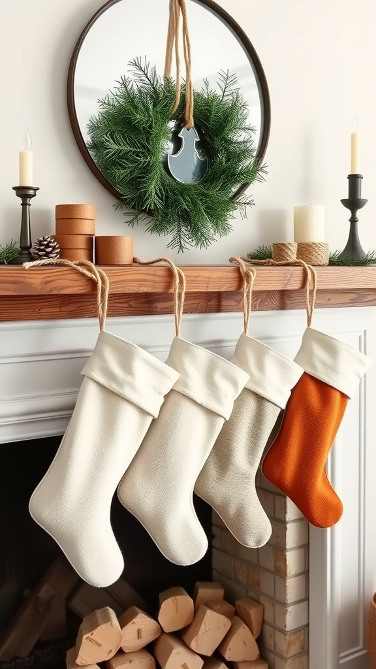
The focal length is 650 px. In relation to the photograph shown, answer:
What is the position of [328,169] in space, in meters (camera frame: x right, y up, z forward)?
(0.37, 0.44, 1.73)

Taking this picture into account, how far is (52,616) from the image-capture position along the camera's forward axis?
5.12ft

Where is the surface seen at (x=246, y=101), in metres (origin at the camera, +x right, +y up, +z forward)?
(0.14, 0.55, 1.55)

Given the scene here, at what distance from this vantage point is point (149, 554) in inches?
65.4

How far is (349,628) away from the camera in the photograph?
1.72 metres

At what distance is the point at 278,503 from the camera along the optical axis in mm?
1641

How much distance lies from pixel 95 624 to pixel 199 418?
62 centimetres

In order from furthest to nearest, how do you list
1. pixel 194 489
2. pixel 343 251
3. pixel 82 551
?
pixel 343 251
pixel 194 489
pixel 82 551

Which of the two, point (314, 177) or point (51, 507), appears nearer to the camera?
point (51, 507)

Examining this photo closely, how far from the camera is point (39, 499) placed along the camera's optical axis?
115 centimetres

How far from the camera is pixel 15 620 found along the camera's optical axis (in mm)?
1506

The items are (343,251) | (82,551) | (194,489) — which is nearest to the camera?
(82,551)

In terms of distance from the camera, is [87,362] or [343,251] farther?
[343,251]

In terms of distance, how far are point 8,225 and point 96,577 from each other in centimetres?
69

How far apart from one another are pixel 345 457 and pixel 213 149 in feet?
2.78

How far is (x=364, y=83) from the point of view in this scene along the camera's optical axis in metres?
1.80

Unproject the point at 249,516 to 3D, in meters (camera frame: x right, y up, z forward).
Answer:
(0.13, -0.37, 1.33)

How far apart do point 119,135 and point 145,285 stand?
1.08 ft

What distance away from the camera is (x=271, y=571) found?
1.67m

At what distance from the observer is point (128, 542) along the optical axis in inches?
63.9

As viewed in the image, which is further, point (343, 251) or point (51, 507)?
point (343, 251)

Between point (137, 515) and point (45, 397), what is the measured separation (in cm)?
29

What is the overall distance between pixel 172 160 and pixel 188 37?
278 mm
